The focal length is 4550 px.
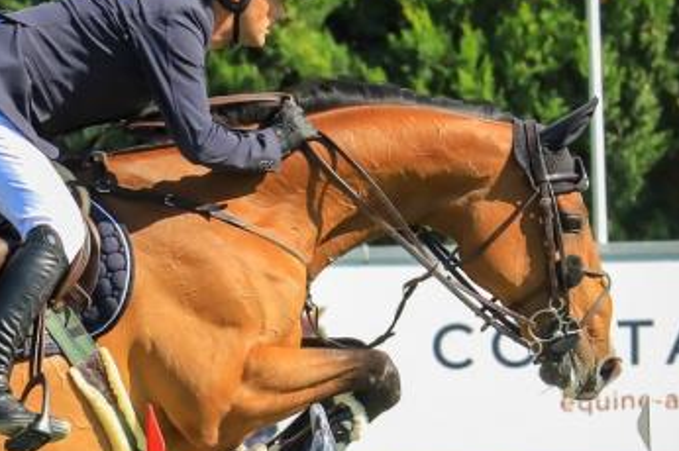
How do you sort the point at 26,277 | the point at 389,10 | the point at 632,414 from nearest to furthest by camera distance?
the point at 26,277
the point at 632,414
the point at 389,10

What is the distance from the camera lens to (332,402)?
530 inches

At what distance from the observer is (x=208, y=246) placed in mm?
13206

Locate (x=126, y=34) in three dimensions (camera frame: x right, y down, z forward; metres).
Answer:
(-0.60, -0.54, 12.91)

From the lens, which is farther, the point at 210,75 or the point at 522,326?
the point at 210,75

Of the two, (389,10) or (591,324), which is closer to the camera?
(591,324)

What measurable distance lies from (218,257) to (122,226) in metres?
0.30

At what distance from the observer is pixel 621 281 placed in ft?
82.4

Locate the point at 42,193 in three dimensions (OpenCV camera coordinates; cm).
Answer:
(-83, -9, 1270)

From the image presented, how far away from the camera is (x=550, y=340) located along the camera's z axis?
14.1 metres

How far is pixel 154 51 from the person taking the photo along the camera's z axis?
12.8 metres

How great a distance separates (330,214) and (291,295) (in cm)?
52

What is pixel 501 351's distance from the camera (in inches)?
981

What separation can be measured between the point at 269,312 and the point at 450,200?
3.60 ft

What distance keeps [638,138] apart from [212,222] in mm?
15297

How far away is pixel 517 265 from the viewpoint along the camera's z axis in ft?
46.5

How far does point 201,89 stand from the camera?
42.5ft

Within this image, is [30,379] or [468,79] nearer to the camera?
[30,379]

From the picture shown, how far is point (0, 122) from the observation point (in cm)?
1291

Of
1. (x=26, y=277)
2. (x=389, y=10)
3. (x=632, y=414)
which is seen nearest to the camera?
(x=26, y=277)

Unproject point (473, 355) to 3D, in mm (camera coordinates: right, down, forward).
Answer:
(738, 717, 25022)

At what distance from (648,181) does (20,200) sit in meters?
17.3

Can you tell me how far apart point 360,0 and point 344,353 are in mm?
16160
